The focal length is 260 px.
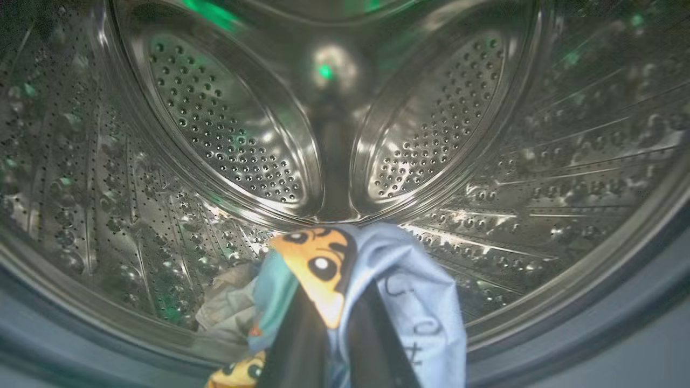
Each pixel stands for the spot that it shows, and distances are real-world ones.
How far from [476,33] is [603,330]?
30.8 centimetres

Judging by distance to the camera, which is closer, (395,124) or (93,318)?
(93,318)

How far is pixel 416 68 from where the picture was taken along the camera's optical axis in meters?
0.32

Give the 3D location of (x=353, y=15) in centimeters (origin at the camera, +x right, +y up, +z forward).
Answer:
(0.7, 20.3, 27.2)

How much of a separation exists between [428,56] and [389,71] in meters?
0.05

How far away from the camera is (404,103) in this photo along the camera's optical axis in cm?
34.1

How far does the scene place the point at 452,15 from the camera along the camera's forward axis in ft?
0.90

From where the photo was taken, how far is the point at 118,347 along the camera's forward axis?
0.468ft

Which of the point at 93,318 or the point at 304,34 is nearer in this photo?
the point at 93,318

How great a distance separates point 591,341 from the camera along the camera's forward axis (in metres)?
0.13

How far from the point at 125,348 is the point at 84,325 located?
0.03 meters

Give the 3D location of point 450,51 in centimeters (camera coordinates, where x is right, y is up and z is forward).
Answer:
(12.3, 18.5, 30.6)

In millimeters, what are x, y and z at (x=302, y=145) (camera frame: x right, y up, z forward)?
(-59, 83, 348)

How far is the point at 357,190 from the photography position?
39.2cm

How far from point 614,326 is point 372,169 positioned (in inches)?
11.83

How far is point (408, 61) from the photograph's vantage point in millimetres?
309

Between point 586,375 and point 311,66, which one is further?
point 311,66

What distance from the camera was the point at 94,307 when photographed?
0.479 feet

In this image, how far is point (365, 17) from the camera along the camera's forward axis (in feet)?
0.90
